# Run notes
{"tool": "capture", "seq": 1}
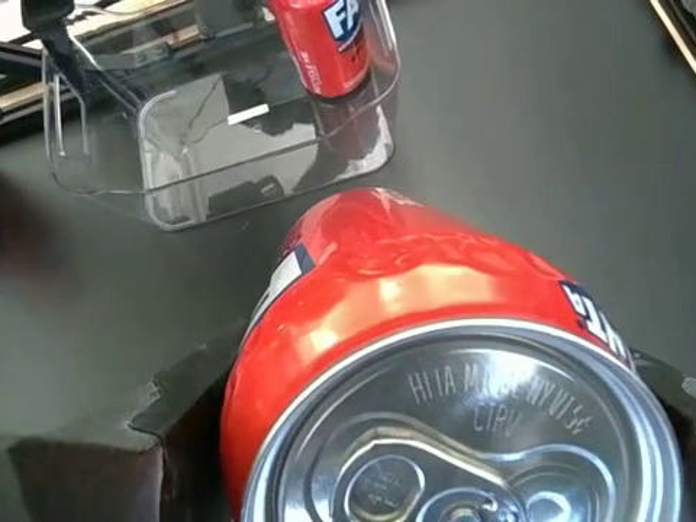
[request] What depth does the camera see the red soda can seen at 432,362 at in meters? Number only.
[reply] 0.054
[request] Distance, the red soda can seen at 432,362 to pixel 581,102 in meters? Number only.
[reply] 0.406
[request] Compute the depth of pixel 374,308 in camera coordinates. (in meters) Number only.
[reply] 0.057
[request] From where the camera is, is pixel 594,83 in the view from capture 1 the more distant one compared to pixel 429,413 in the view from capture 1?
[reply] yes
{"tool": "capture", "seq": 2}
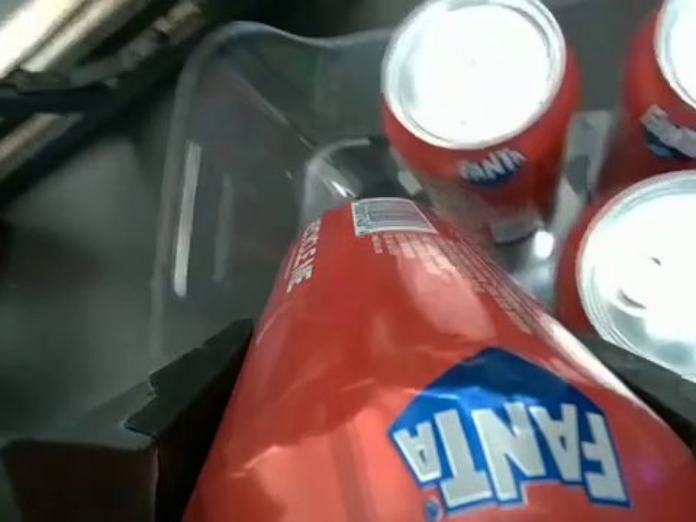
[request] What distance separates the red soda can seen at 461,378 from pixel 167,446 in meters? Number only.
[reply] 0.040
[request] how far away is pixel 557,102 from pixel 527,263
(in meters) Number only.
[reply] 0.123
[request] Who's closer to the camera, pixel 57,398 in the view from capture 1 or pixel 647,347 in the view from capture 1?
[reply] pixel 647,347 in the view from capture 1
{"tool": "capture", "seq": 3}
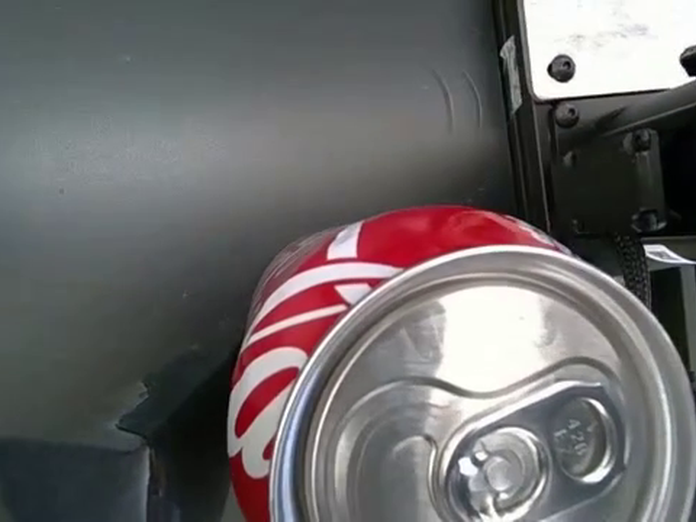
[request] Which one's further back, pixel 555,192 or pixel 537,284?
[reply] pixel 555,192
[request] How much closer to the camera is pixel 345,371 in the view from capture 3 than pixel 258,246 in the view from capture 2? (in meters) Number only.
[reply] 0.261
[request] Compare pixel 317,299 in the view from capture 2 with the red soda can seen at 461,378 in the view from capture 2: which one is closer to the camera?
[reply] red soda can seen at 461,378 in the view from capture 2
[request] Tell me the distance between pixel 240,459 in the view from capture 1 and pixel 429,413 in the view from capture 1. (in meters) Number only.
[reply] 0.026
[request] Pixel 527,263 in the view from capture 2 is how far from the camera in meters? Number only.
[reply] 0.249
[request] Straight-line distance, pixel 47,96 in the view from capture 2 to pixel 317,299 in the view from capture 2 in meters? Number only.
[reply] 0.375
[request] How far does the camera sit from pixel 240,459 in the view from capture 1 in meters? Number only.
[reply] 0.062
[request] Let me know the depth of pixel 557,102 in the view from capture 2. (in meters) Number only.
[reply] 0.141
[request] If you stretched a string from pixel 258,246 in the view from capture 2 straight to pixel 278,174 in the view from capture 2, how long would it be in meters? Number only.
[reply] 0.052
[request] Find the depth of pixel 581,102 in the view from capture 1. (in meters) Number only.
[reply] 0.386
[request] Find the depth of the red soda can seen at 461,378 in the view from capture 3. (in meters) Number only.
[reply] 0.062
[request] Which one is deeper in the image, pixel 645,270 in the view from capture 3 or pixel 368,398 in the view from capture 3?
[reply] pixel 645,270 in the view from capture 3
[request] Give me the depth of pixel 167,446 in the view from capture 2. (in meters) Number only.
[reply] 0.063
